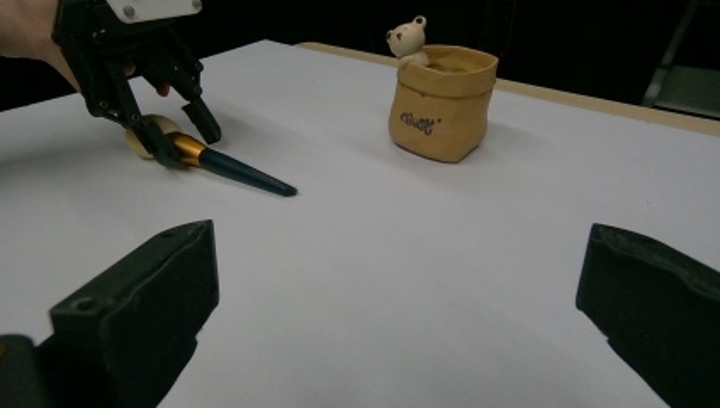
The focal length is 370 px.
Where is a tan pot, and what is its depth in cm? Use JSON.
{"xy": [442, 106], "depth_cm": 28.3}
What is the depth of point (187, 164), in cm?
32.7
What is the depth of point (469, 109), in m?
0.285
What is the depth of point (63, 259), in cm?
24.5
